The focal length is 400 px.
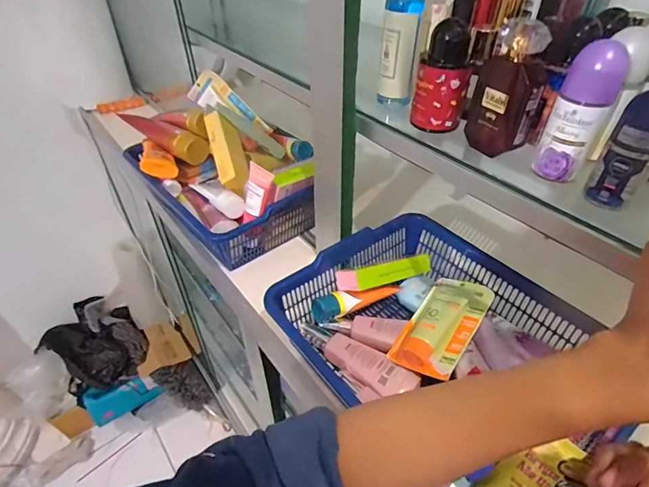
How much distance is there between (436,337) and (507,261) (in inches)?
9.77

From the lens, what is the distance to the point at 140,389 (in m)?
1.403

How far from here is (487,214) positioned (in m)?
0.710

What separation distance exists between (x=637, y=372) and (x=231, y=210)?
0.495 metres

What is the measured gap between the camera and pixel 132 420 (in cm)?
138.4

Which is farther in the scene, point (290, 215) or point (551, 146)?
point (290, 215)

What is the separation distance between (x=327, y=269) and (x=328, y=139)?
168 mm

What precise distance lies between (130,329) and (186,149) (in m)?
1.050

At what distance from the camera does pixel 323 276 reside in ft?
1.671

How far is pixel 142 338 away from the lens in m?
1.439

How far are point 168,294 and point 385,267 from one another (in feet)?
3.833

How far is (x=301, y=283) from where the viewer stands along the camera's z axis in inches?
19.27

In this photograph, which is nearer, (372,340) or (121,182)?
(372,340)

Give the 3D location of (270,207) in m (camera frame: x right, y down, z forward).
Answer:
(-0.078, -0.051, 0.574)

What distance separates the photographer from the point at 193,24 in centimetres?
121.8

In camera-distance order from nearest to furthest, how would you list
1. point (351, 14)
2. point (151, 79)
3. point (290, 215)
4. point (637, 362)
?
1. point (637, 362)
2. point (351, 14)
3. point (290, 215)
4. point (151, 79)

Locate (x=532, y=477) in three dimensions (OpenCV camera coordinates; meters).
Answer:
(0.175, 0.197, 0.331)

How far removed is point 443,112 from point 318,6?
0.160 metres

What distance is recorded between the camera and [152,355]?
1.422 m

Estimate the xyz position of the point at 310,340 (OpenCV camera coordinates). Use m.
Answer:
(-0.018, 0.124, 0.509)

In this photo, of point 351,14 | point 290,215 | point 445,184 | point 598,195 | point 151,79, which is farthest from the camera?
point 151,79

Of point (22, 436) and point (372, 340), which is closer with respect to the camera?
point (372, 340)

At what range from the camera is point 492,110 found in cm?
35.8
